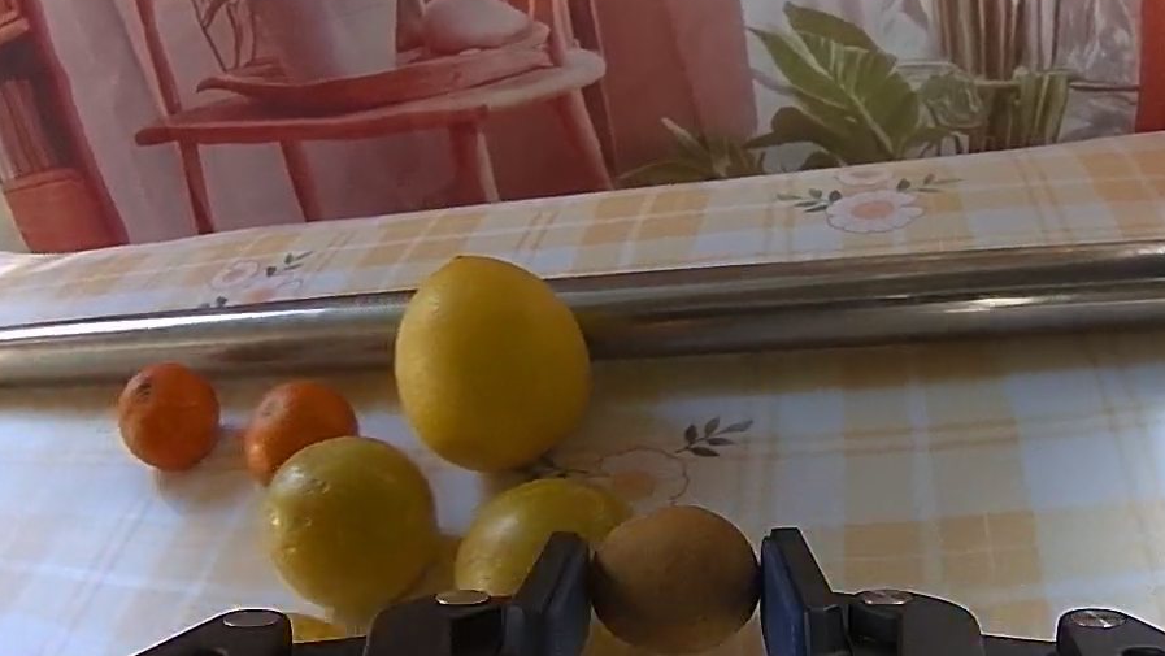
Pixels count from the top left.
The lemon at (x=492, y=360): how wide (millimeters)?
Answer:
The lemon at (x=492, y=360): about 54 millimetres.
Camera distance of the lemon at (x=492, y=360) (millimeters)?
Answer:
258 millimetres, roughly.
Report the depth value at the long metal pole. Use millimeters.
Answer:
Estimated at 277 millimetres.
